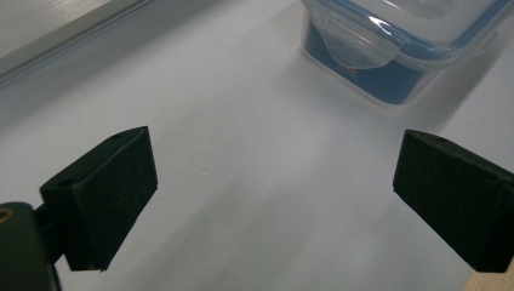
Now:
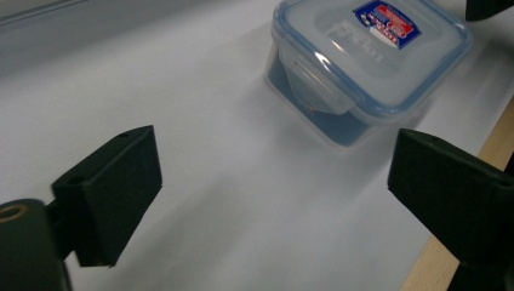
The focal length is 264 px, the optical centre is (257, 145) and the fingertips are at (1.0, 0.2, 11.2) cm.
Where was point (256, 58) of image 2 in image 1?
[291, 34]
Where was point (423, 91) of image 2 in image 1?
[485, 24]
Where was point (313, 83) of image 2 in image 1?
[350, 38]
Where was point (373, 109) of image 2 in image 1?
[423, 51]
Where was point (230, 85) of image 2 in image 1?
[268, 63]
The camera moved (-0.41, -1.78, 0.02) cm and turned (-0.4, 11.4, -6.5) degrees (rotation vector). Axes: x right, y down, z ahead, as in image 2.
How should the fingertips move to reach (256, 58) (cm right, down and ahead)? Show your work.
Same point in image 1: (291, 34)
Lens distortion: small
Without the rotation = (291, 34) rotated by (0.4, -11.4, 6.5) degrees = (251, 35)
Parallax in y = 35 - 58 = -23 px
Pixels from centre = 35 - 145 = -110 px
Depth = (focal length × move down - pixels from centre × move ahead) / parallax = (264 × (-1.78) - (-110) × 0.02) / (-23) = (-469.92 - (-2.2)) / (-23) = -467.72 / (-23) = 20.3 cm
Right of the camera = (x - centre x) × depth / focal length = (256 - 257) × 20.3 / 264 = -0.1 cm
Down from the camera = (y - centre y) × depth / focal length = (58 - 145) × 20.3 / 264 = -6.7 cm
From the fingertips = (right, down, depth) - fingertips = (-0.1, -6.7, 20.3) - (1.0, 0.2, 11.2) = (-1.1, -6.9, 9.1) cm
Between the fingers? no
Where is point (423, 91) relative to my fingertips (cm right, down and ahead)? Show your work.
Same point in image 1: (485, 24)
Lens distortion: small
Without the rotation = (485, 24) rotated by (0.4, -11.4, 6.5) degrees = (416, 59)
Parallax in y = 59 - 91 = -32 px
Pixels from centre = 59 - 145 = -86 px
Depth = (focal length × move down - pixels from centre × move ahead) / parallax = (264 × (-1.78) - (-86) × 0.02) / (-32) = (-469.92 - (-1.72)) / (-32) = -468.2 / (-32) = 14.6 cm
Right of the camera = (x - centre x) × depth / focal length = (423 - 257) × 14.6 / 264 = 9.2 cm
Down from the camera = (y - centre y) × depth / focal length = (91 - 145) × 14.6 / 264 = -3.0 cm
From the fingertips = (right, down, depth) - fingertips = (9.2, -3.0, 14.6) - (1.0, 0.2, 11.2) = (8.2, -3.2, 3.4) cm
Between the fingers? no
